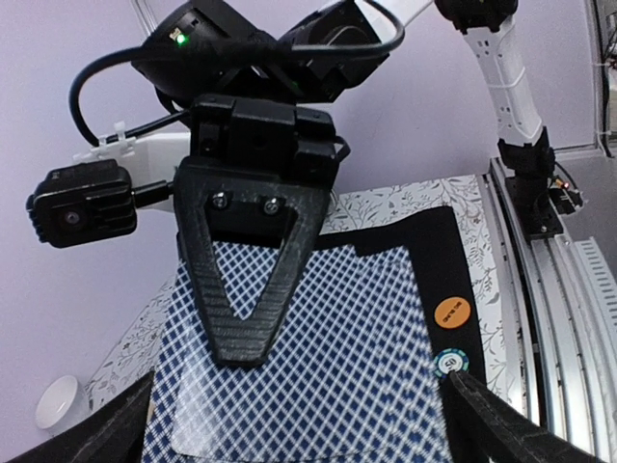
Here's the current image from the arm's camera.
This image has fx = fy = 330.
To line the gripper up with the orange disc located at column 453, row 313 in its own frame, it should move 7.5 inches right and 7.0 inches down.
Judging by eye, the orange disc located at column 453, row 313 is 15.2 inches from the camera.
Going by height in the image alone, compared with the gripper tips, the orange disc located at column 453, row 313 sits higher.
